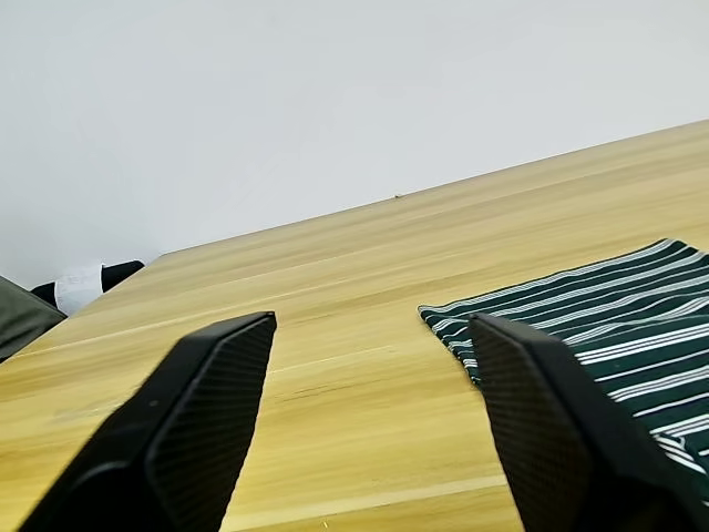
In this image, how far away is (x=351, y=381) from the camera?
309 mm

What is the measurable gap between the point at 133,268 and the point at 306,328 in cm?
75.3

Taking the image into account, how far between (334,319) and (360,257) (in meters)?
0.18

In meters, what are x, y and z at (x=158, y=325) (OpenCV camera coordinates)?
(-0.300, 0.055, 0.503)

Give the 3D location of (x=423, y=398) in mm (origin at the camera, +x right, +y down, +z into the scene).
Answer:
(52, 90, 273)

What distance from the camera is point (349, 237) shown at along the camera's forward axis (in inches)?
25.74

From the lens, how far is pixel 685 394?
0.21 m

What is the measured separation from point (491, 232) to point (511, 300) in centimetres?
20.8

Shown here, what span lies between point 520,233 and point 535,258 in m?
0.09

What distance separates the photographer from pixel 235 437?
0.244 ft

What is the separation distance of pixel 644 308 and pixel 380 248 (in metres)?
0.36

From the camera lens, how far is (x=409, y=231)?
2.033 ft

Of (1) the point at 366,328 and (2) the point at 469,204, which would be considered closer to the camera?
(1) the point at 366,328

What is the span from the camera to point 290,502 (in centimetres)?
22.6

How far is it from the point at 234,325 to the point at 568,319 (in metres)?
0.32

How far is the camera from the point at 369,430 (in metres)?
0.26

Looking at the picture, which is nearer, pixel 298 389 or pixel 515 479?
pixel 515 479

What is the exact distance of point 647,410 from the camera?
20.5 cm

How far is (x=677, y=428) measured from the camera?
192 millimetres

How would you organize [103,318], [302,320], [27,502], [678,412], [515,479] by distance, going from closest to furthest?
1. [515,479]
2. [678,412]
3. [27,502]
4. [302,320]
5. [103,318]

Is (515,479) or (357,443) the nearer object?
(515,479)

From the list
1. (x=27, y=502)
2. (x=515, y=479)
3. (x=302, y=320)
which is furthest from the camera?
(x=302, y=320)

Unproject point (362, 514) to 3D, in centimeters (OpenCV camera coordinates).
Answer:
(0.2, 14.0, 20.8)
